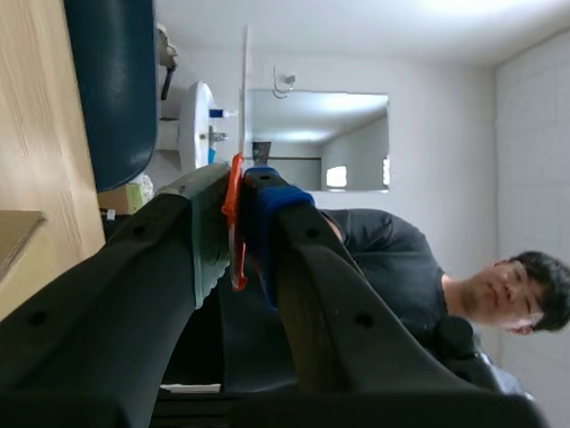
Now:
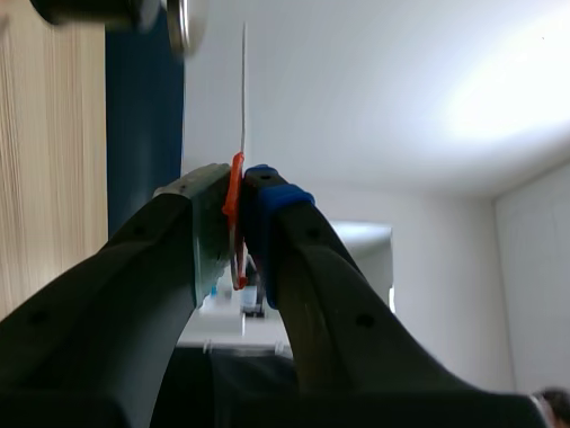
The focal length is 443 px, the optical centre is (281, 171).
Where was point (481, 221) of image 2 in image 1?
[479, 89]
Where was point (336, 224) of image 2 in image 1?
[331, 97]
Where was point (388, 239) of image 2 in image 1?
[384, 109]
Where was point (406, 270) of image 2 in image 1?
[401, 141]
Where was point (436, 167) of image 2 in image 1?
[437, 33]
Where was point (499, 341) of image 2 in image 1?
[487, 205]
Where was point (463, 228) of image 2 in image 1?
[461, 97]
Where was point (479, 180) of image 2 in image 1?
[481, 46]
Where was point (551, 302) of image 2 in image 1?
[541, 167]
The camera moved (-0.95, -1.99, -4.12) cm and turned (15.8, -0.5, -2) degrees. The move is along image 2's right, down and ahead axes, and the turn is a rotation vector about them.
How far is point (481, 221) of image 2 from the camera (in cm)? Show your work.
In image 1: (479, 89)
Lens distortion: small
With the camera's turn undone = (479, 89) rotated by (-15.8, 0.5, 2) degrees = (482, 219)
Parallax in y = 219 - 221 = -2 px, too small to triangulate
Depth: about 286.9 cm
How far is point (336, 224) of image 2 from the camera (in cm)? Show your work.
In image 1: (331, 97)
Lens distortion: small
With the camera's turn undone = (331, 97) rotated by (-15.8, 0.5, 2) degrees = (335, 222)
Parallax in y = 222 - 224 = -2 px, too small to triangulate
Depth: about 282.8 cm
